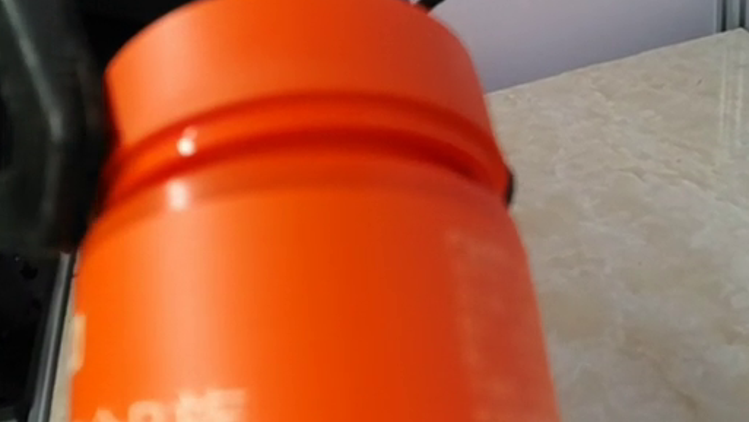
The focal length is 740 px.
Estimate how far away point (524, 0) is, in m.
0.74
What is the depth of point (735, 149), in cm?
54.6
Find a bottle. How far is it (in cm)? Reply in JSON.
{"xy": [310, 351], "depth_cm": 5.7}
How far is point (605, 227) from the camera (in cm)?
50.2
